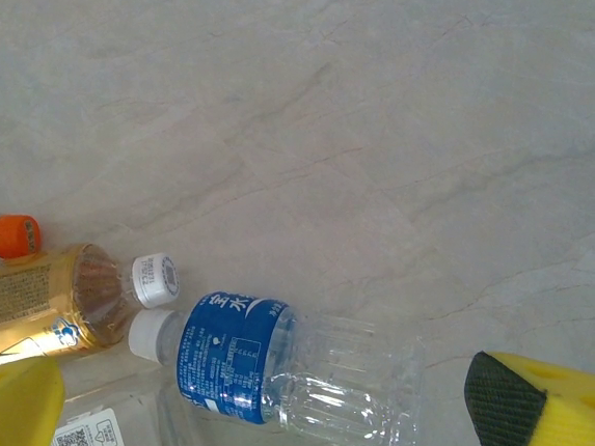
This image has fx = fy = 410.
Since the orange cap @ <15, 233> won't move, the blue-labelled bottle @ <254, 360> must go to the left in the image to meet it.
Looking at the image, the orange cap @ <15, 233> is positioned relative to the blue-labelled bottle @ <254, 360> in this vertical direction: up.
